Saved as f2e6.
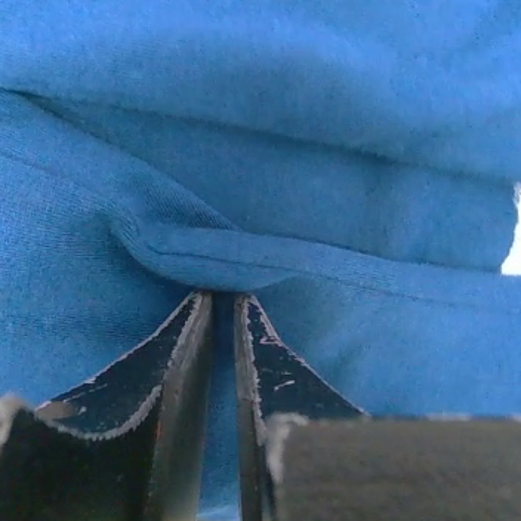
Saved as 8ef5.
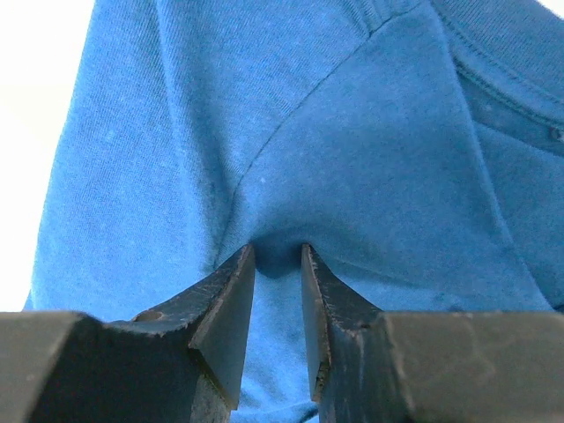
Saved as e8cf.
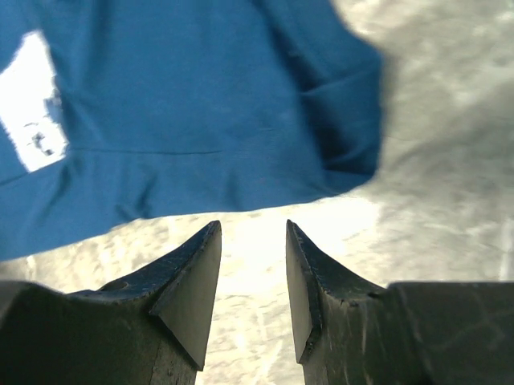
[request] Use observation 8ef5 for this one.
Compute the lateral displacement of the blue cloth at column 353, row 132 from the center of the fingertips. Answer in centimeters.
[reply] 2.7 cm right.
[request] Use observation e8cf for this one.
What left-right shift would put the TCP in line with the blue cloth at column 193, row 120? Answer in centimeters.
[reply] 4.4 cm left.
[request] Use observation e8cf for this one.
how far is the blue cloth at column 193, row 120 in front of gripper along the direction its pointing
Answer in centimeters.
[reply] Approximately 9.7 cm.
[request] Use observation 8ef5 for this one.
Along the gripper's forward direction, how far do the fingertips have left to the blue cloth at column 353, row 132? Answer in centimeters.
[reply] Approximately 1.7 cm.
